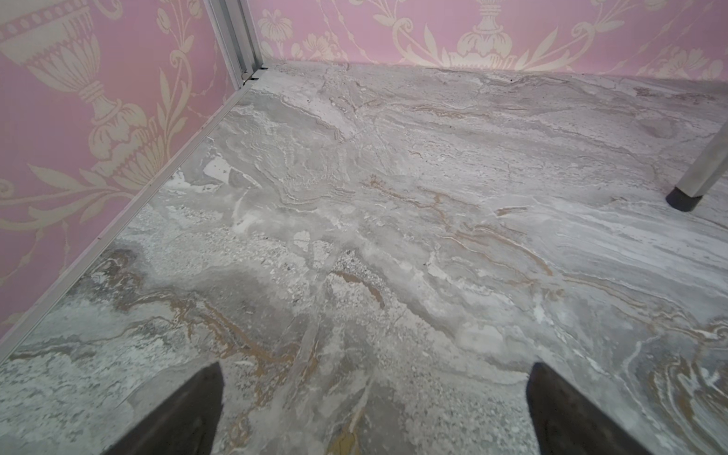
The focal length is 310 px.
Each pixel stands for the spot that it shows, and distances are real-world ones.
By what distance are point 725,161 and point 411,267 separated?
20.2 centimetres

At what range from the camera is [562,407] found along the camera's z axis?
0.265ft

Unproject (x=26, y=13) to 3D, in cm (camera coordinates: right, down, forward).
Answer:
(-23.9, -14.2, 21.9)

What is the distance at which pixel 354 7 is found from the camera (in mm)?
374

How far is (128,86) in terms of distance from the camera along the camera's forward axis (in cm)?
30.1

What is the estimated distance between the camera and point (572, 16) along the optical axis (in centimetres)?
32.8

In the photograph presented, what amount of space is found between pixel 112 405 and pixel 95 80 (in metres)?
0.25

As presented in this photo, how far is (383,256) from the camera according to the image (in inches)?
7.97

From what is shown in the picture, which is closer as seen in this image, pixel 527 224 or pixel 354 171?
pixel 527 224

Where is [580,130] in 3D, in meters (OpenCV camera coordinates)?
(0.197, -0.082, 0.272)

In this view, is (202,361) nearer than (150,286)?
Yes

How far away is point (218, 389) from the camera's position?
0.316 feet

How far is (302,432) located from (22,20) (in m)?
0.32

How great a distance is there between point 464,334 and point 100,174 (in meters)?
0.33

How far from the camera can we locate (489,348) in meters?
0.17

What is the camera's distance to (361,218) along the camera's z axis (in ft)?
0.73

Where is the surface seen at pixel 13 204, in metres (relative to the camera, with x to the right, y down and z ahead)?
(-0.252, -0.016, 0.234)

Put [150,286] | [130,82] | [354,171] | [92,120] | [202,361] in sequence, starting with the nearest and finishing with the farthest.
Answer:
[202,361] → [150,286] → [354,171] → [92,120] → [130,82]

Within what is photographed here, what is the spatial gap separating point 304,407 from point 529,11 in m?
0.42

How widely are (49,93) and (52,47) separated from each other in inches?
1.28

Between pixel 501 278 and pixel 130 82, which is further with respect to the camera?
pixel 130 82

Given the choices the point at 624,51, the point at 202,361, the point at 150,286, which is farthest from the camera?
the point at 624,51

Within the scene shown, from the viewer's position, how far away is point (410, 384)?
0.16m
